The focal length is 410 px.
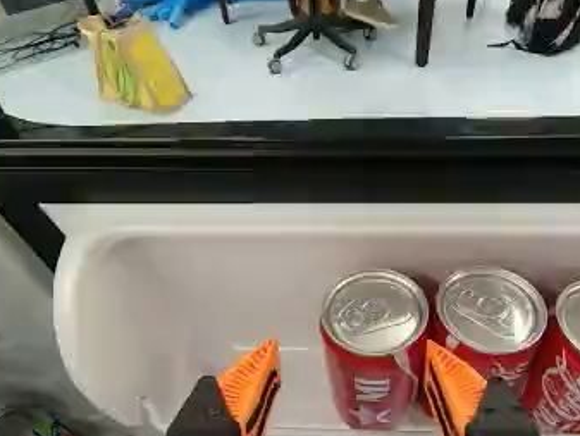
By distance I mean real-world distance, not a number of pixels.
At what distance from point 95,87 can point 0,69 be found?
0.777 m

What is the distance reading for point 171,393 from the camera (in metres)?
0.266

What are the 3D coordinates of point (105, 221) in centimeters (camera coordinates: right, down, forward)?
(-9.0, 0.4, 22.2)

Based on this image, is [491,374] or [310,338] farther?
[310,338]

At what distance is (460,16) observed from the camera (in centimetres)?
257.0

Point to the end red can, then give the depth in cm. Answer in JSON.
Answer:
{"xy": [370, 354], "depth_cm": 18.1}

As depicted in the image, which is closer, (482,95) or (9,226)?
(9,226)

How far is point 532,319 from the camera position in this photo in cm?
18.0

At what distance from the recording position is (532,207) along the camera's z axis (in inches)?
7.07

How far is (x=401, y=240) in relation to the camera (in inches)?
7.97

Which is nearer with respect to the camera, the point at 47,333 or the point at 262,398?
the point at 262,398

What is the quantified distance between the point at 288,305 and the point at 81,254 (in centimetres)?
11.2

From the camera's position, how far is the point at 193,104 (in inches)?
83.76

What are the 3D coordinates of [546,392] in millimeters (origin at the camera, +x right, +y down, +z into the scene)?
(134, 90, 188)

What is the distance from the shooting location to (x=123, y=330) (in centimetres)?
23.2

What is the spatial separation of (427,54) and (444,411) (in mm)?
2274

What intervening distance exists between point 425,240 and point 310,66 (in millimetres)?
2225

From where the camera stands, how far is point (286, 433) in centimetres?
23.2
